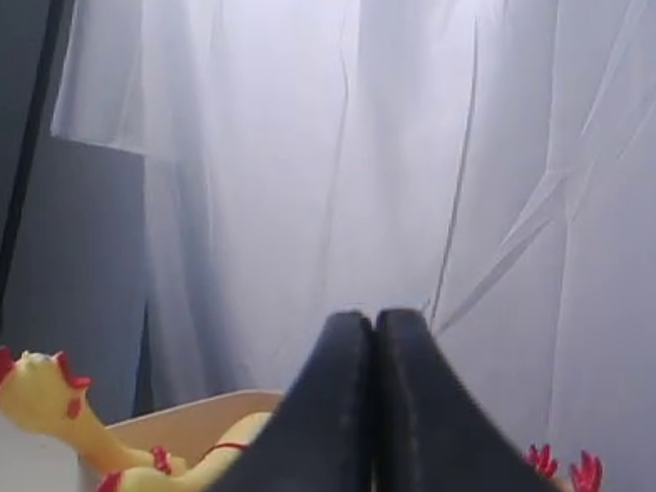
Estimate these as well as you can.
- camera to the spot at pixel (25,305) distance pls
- The depth is 1659 mm.
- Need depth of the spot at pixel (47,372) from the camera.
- Close to 632 mm.
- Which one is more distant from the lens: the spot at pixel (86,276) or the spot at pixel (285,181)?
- Farther: the spot at pixel (86,276)
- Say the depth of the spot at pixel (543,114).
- The spot at pixel (543,114) sits about 845 mm away.
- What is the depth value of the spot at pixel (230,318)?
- I'd estimate 1151 mm.
